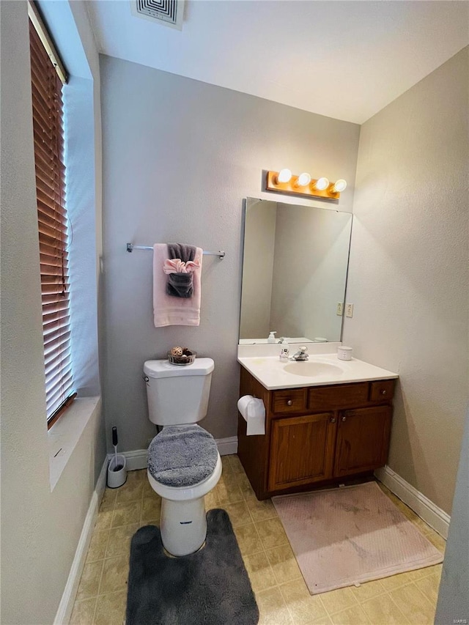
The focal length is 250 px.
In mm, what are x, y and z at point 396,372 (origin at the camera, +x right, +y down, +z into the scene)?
(1045, 387, 1632)

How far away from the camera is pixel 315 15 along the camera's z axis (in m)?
1.17

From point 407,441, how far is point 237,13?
2457mm

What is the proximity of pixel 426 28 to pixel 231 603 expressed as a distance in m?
2.70

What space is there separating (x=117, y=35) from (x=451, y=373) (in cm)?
247

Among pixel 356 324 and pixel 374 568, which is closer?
pixel 374 568

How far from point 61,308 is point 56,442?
0.60 m

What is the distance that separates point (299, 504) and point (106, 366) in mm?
1458

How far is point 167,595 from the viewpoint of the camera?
1.05 meters

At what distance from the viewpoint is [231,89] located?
1642mm

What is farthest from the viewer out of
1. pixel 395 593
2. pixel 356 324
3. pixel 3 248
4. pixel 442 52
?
pixel 356 324

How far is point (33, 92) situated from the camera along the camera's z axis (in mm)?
973

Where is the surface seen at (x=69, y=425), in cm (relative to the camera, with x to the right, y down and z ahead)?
(-78, 53, 119)

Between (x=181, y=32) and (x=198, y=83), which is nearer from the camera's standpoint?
(x=181, y=32)

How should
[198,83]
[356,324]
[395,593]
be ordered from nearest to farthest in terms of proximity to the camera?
[395,593] → [198,83] → [356,324]

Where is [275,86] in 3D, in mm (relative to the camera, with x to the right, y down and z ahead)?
(260, -1421, 1591)

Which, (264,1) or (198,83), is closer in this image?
(264,1)

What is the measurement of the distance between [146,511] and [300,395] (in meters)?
1.09

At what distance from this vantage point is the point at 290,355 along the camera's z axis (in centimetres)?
194

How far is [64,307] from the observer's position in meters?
1.29

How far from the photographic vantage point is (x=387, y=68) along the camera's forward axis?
4.68ft

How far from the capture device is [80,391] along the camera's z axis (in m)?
1.43

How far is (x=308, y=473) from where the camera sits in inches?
60.4
